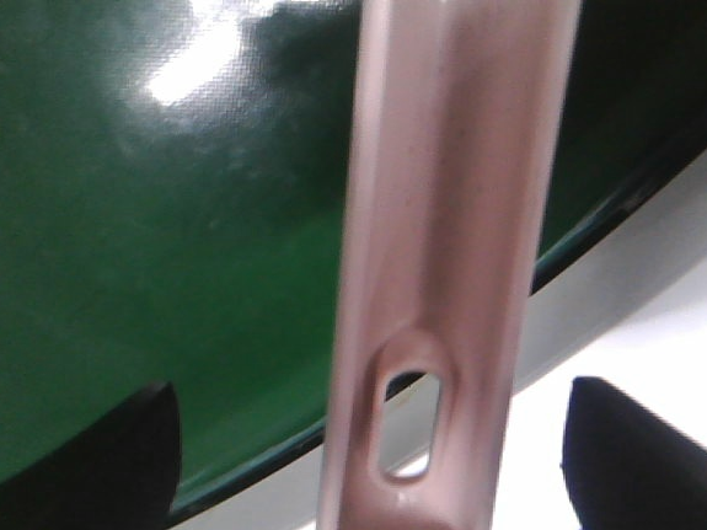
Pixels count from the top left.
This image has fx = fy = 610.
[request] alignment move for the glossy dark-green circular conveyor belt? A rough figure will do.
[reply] left 5 centimetres; up 4 centimetres
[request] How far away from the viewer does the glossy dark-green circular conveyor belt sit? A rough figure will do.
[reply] roughly 17 centimetres
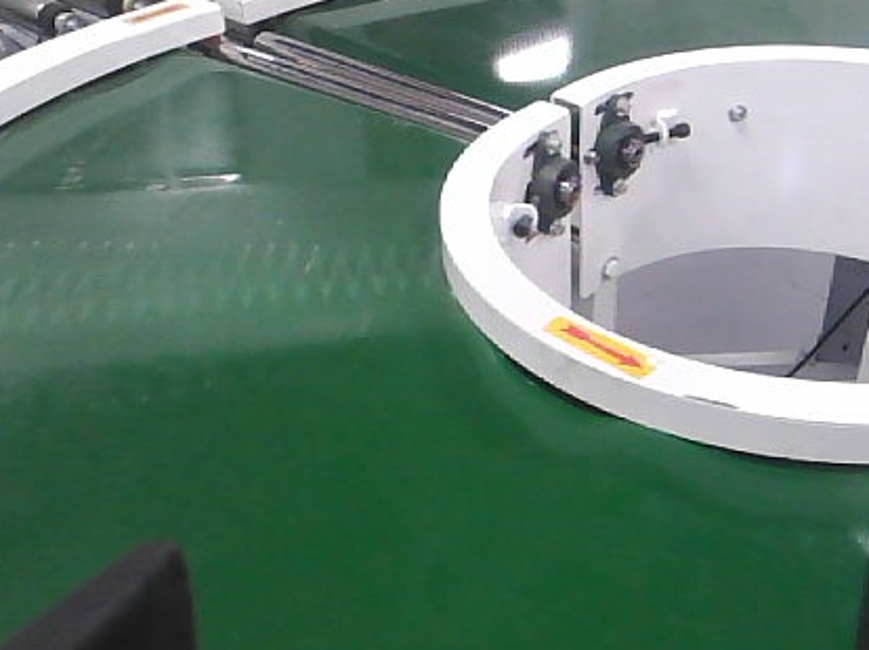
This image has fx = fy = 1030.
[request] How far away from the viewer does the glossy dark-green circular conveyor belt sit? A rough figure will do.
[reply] roughly 53 centimetres
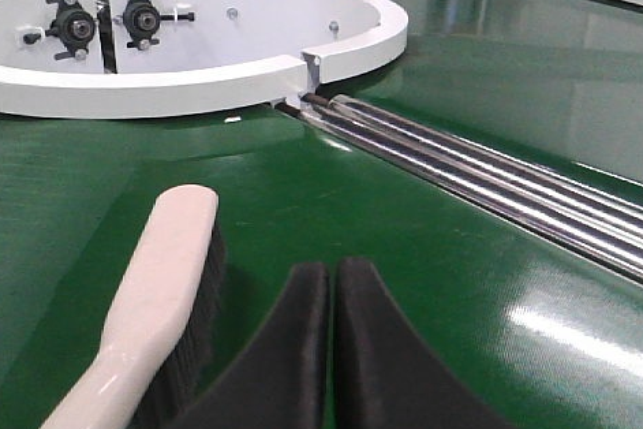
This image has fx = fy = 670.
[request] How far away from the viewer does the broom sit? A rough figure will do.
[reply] roughly 29 centimetres
